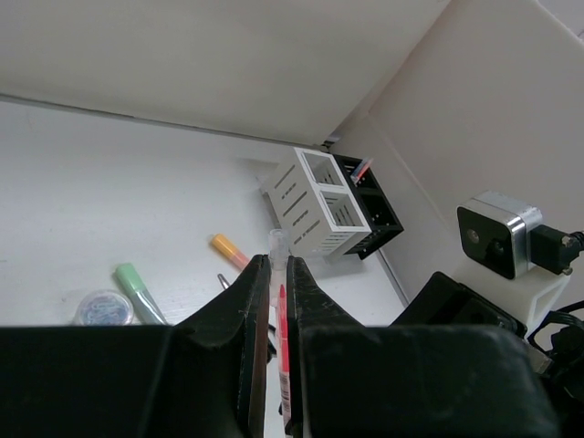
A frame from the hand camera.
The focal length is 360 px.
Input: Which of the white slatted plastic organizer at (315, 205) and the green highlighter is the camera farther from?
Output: The white slatted plastic organizer.
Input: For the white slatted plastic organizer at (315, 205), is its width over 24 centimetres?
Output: No.
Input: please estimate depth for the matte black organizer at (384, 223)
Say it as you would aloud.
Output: Seventy-four centimetres.
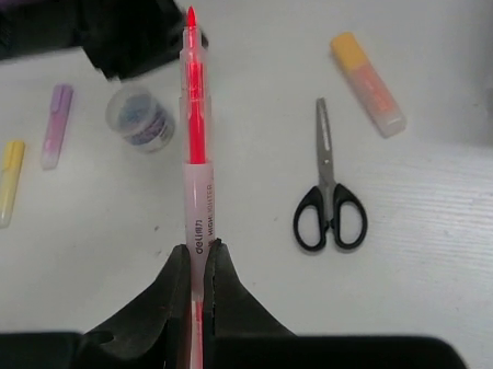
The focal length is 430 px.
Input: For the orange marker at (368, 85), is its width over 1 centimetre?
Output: Yes.
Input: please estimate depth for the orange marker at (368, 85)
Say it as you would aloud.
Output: Forty-one centimetres.
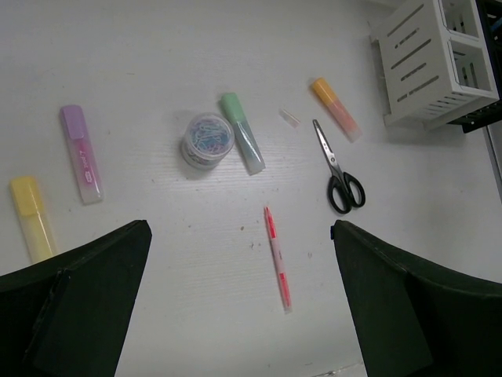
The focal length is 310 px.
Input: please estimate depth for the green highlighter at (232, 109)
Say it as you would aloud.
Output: Forty-three centimetres.
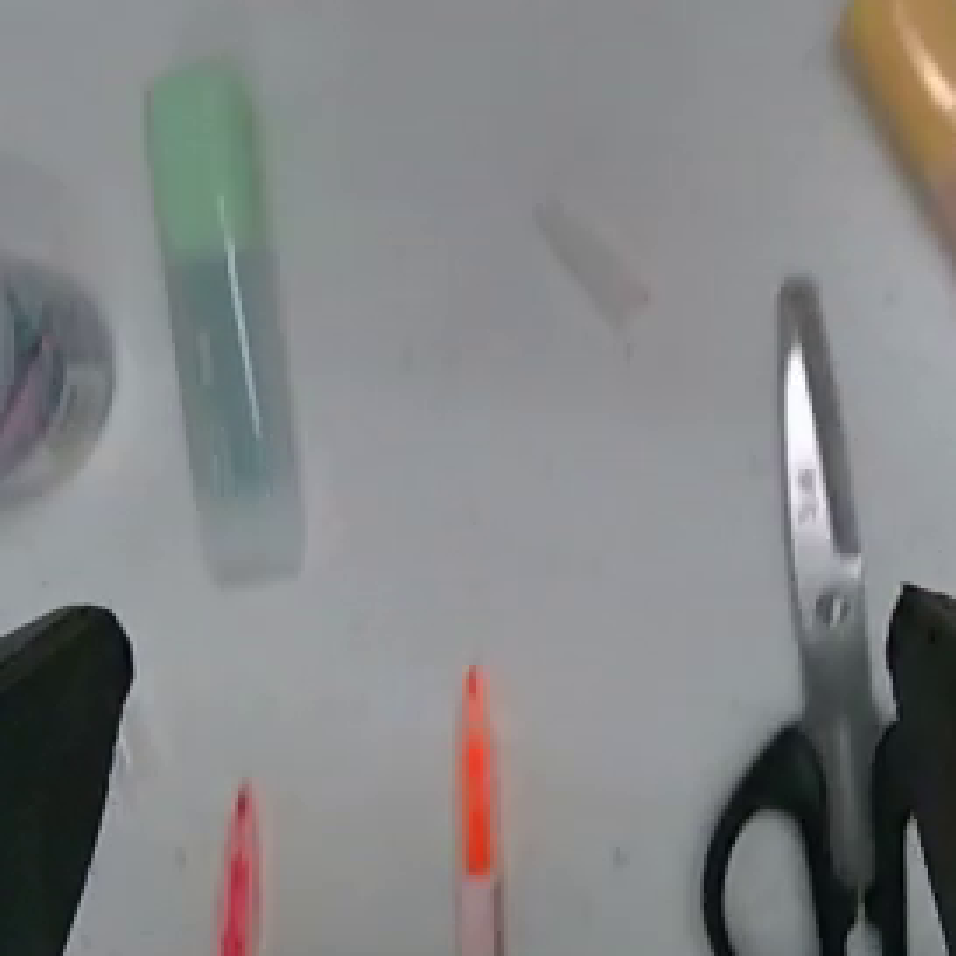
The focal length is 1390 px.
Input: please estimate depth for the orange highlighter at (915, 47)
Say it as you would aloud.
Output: Twenty-nine centimetres.
